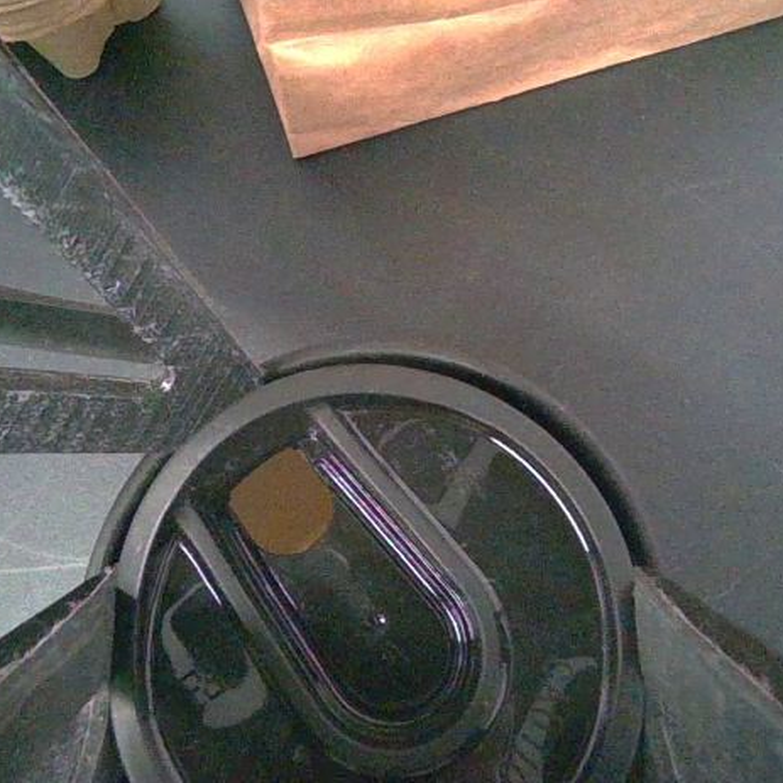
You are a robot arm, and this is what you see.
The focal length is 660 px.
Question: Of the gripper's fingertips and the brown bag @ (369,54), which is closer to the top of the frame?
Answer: the brown bag @ (369,54)

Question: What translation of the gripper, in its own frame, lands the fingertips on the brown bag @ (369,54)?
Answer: 0.1 centimetres to the left, then 7.3 centimetres up, then 16.2 centimetres forward

